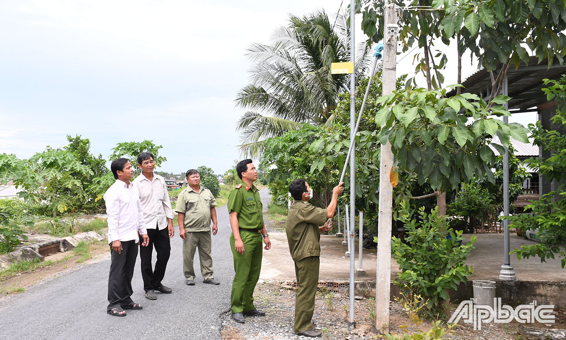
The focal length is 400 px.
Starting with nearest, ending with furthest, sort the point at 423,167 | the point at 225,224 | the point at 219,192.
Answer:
the point at 423,167 < the point at 225,224 < the point at 219,192

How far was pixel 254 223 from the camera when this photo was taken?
4477mm

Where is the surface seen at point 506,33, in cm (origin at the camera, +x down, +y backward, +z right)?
(-147, -434, 240)

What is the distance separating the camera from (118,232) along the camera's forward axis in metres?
4.56

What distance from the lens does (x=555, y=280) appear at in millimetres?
5543

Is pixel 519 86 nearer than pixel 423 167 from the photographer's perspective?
No

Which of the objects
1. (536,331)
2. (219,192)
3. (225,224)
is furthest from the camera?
(219,192)

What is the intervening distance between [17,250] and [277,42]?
1345 cm

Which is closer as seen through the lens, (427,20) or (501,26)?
(501,26)

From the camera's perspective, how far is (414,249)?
442 cm

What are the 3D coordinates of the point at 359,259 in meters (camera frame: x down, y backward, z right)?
(1.36, -6.14, 1.16)

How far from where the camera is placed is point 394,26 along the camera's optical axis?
4.09 m

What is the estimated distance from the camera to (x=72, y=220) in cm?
1015

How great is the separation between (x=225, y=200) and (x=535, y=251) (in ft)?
84.3

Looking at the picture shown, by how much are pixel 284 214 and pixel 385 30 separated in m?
15.6

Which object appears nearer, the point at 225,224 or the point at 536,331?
the point at 536,331

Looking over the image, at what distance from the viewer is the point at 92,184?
43.2 feet

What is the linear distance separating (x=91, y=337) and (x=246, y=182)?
2161 millimetres

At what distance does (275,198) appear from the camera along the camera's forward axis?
54.7ft

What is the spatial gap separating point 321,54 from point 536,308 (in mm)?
13427

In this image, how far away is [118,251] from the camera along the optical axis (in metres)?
4.50

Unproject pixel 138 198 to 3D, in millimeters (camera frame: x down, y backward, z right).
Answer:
(346, -4910, -1748)

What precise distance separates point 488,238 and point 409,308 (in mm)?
6705
